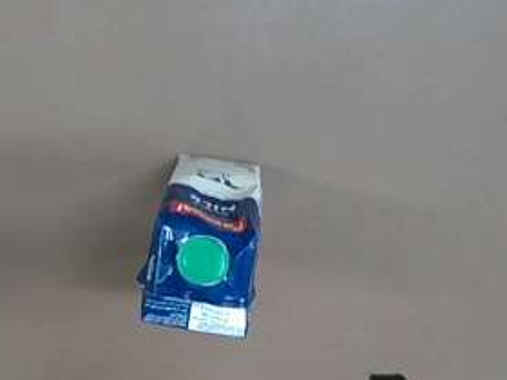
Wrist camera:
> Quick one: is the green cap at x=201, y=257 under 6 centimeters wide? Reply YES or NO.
YES
